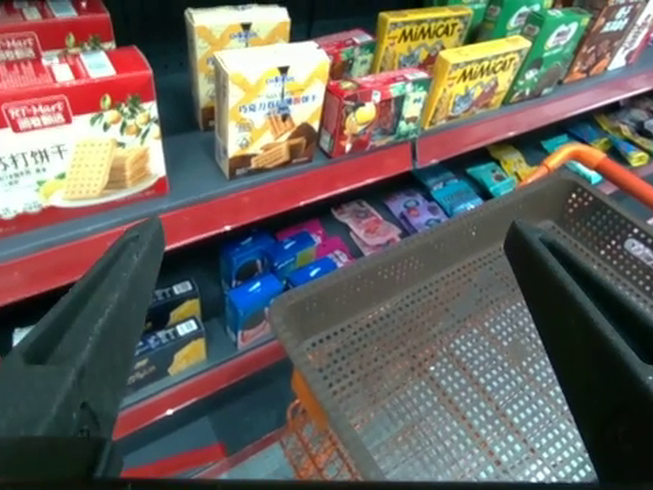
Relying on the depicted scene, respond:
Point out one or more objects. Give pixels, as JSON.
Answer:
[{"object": "orange handle", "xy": [619, 173]}]

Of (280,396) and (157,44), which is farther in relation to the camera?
(280,396)

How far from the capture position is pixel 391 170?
0.656m

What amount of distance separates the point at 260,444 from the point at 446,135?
0.918m

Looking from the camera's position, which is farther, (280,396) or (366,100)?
(280,396)

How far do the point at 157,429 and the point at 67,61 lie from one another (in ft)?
3.139

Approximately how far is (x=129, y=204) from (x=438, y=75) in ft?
1.445

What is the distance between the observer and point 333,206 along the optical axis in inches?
44.99

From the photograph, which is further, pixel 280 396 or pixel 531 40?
pixel 280 396

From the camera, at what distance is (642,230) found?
658 mm

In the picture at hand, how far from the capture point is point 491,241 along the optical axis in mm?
698

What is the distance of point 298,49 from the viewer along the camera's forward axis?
0.475 meters

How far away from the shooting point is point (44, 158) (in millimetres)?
395

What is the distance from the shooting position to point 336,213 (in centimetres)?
112.2

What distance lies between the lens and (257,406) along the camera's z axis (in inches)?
47.58

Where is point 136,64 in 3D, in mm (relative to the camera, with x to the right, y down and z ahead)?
(-175, -166, 399)

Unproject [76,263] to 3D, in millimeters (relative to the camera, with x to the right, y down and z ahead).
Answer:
(-262, 19, 453)

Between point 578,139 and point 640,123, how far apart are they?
0.305 m
